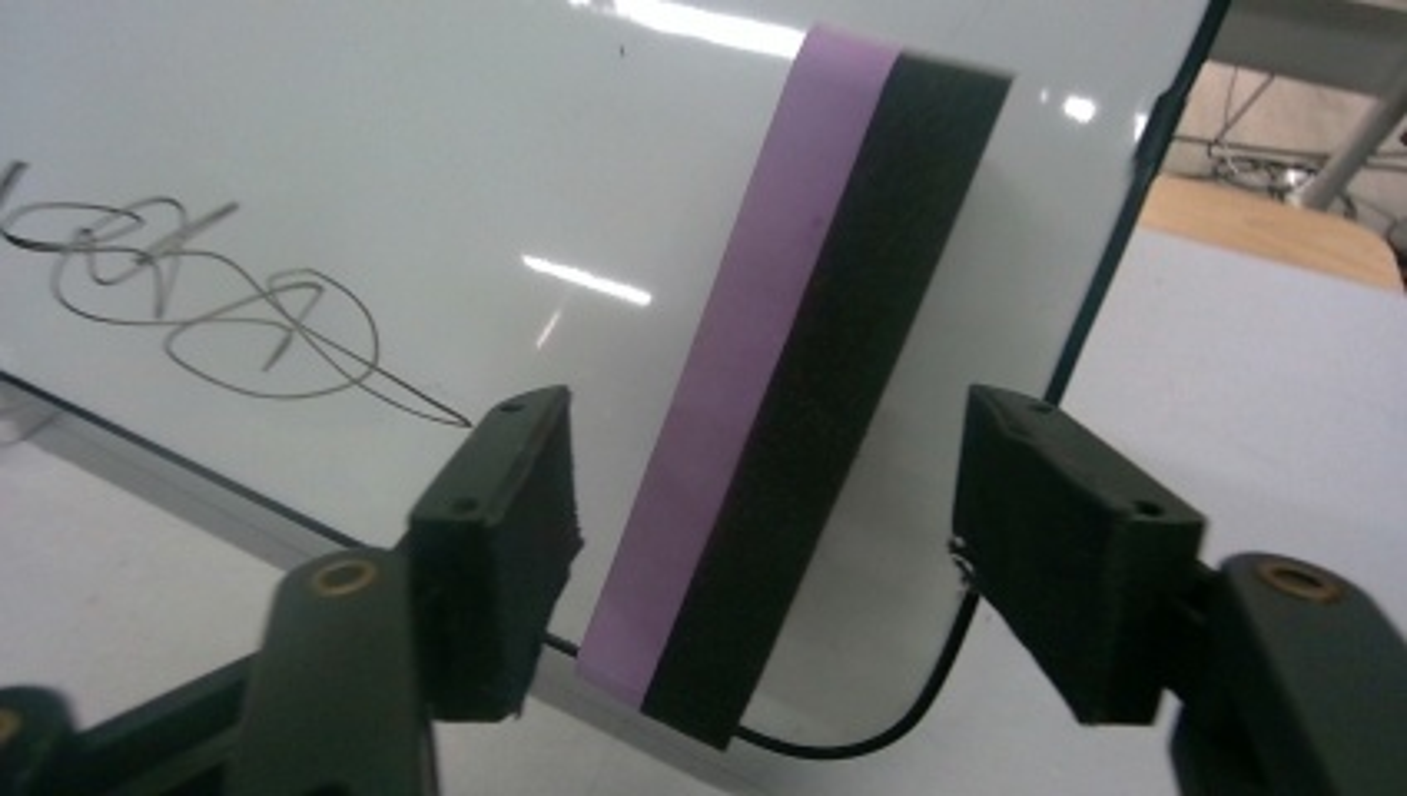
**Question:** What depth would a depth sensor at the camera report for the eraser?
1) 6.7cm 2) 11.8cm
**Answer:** 2

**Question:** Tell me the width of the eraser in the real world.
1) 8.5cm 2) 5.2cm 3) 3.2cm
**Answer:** 3

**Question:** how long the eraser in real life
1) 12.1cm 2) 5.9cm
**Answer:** 1

